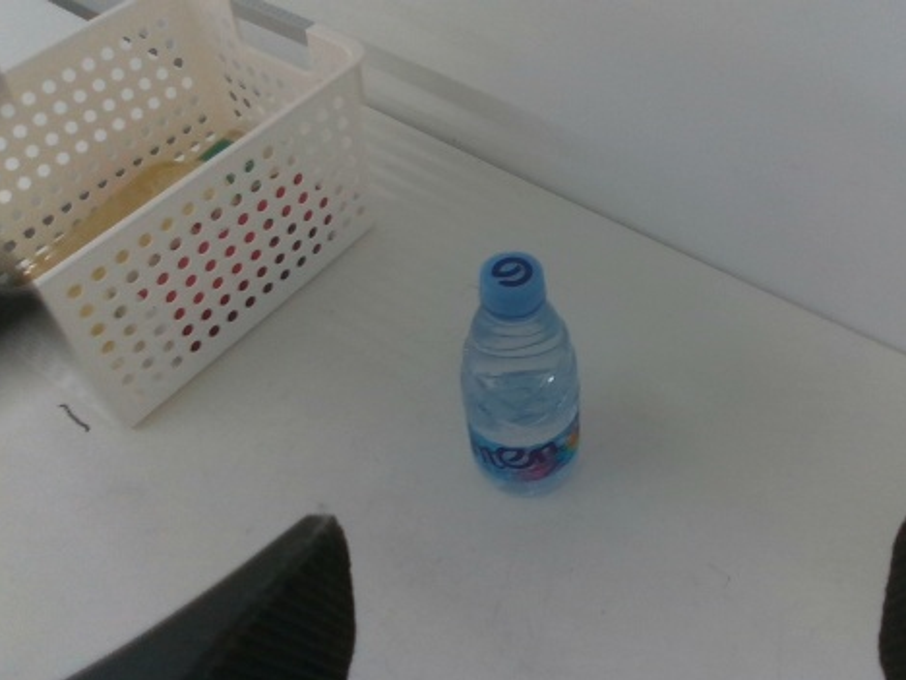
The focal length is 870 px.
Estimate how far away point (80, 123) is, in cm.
60.8
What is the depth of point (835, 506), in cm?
53.6
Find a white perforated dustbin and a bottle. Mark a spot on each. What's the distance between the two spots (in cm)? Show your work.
White perforated dustbin: at (167, 200), depth ≈ 47.9 cm
Bottle: at (525, 378), depth ≈ 44.7 cm
Gap in the image plane ≈ 21.8 cm
Depth gap = 47.9 − 44.7 = 3.2 cm
Distance = √(gap in the image plane² + depth gap²) = √(21.8² + 3.2²) = 22.0 cm
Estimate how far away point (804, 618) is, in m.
0.490
